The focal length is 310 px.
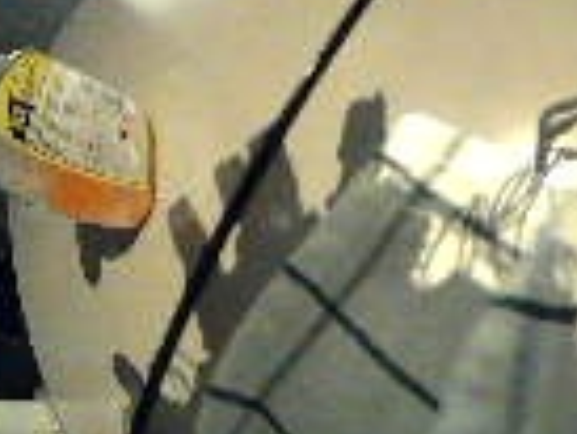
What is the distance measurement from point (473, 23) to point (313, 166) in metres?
0.098

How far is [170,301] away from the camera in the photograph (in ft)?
0.543

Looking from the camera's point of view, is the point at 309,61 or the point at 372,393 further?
the point at 309,61

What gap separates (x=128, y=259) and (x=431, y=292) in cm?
17.5

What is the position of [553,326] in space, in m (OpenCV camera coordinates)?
(0.064, 0.032, 0.061)

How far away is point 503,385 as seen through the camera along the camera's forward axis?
0.227 ft

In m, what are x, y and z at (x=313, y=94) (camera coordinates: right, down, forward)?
(0.010, -0.058, 0.145)

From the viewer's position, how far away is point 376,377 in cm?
10.5

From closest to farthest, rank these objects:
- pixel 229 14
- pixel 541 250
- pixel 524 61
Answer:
pixel 541 250, pixel 524 61, pixel 229 14

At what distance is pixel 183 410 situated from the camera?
0.155 meters

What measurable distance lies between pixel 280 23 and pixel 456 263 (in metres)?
0.161

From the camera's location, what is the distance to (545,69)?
0.086m

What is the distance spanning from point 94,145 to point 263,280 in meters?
0.114

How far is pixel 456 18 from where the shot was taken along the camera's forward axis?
0.111 metres

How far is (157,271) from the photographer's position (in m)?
0.175

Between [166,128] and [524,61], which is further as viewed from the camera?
[166,128]

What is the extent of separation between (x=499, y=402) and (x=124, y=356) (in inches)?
7.68

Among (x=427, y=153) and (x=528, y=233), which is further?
(x=427, y=153)

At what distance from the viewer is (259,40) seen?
17.3 centimetres

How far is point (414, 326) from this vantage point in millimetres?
100

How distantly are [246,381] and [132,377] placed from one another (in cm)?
9.4

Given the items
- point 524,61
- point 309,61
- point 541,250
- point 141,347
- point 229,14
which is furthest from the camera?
point 229,14

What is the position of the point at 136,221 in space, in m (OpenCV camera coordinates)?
(-0.091, 0.005, 0.188)
